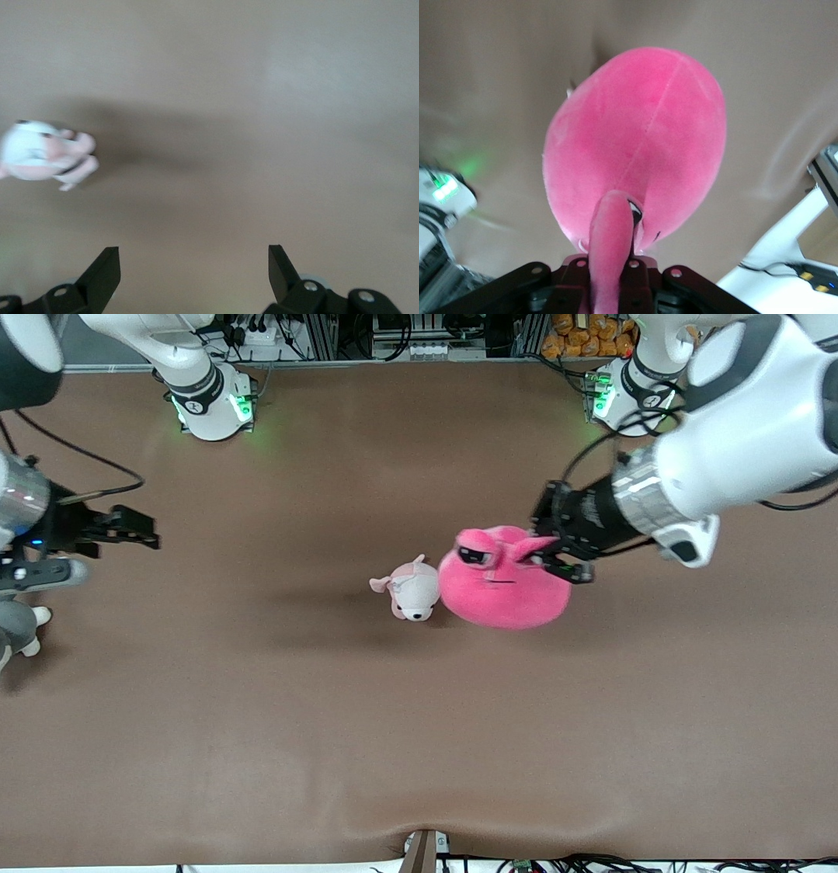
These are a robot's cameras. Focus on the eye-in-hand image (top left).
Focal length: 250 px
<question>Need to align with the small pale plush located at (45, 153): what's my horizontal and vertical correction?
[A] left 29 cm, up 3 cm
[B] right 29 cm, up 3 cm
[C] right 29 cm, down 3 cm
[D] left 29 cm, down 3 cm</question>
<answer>A</answer>
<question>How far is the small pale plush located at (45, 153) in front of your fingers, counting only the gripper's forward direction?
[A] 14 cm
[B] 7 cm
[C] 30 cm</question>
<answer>C</answer>
